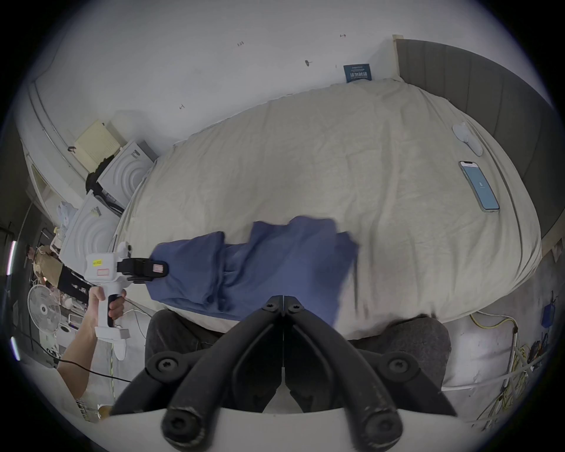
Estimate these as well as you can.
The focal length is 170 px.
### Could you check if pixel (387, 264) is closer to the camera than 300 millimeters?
yes

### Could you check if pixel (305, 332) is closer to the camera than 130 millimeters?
yes

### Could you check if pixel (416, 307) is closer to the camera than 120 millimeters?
no

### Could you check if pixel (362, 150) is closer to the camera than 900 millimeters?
yes

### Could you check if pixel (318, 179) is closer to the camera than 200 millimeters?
no

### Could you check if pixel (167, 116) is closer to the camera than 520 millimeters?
no

